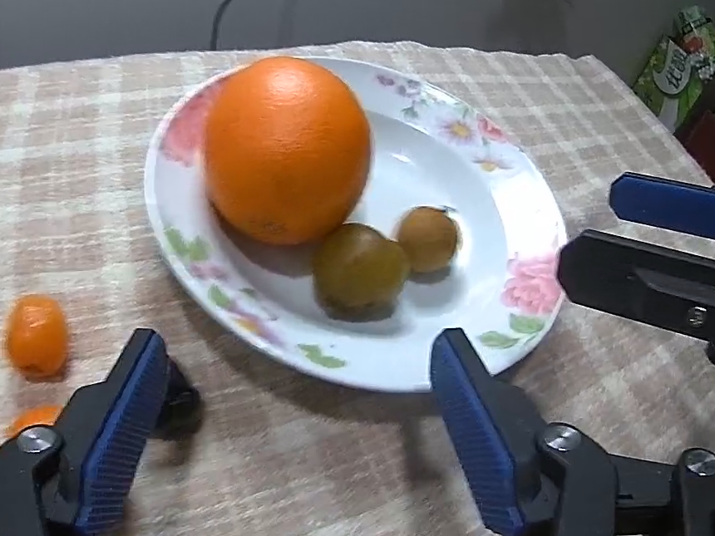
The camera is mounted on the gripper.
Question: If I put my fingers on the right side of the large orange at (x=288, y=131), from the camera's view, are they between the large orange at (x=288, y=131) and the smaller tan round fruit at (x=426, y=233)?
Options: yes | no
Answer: yes

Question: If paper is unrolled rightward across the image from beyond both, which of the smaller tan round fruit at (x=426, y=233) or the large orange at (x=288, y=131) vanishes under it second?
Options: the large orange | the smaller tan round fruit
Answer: the smaller tan round fruit

